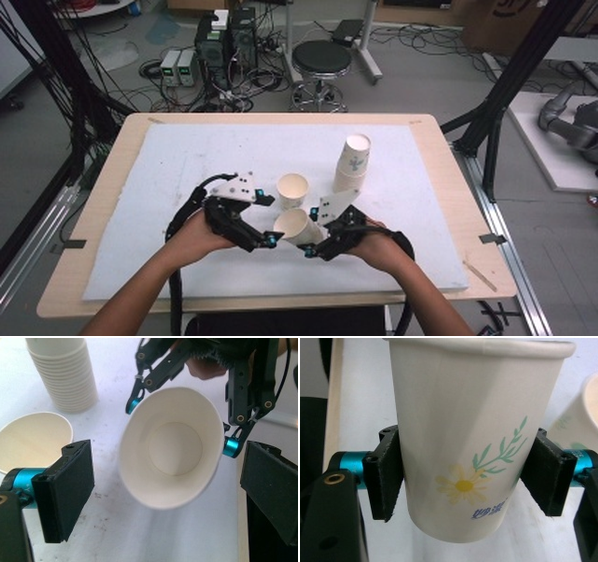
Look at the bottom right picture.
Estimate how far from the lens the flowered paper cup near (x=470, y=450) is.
It's about 6.6 cm away.
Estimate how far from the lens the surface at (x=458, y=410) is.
It's about 6.0 cm away.
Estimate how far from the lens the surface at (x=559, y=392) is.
It's about 25.2 cm away.
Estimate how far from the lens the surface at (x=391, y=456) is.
It's about 8.2 cm away.
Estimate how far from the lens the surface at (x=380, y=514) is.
It's about 8.0 cm away.
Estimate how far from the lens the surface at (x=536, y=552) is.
It's about 16.7 cm away.
